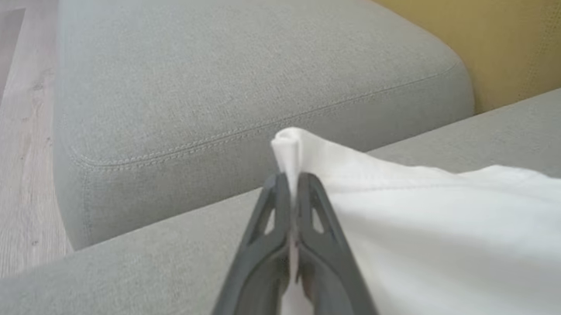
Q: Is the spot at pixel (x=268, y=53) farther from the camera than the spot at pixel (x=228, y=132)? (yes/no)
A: Yes.
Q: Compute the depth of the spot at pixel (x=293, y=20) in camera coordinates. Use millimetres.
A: 554 mm.
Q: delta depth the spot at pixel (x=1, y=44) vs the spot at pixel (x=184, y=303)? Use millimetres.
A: 1242 mm.
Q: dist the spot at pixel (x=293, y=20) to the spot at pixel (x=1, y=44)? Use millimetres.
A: 1446 mm.
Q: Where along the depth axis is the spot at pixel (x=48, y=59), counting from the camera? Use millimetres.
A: 1339 mm.
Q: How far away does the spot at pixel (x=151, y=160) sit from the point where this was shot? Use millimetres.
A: 388 mm.
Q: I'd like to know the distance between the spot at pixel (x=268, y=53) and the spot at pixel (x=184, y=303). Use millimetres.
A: 346 mm.
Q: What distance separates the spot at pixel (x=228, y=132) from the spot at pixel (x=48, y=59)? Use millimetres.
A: 1243 mm.
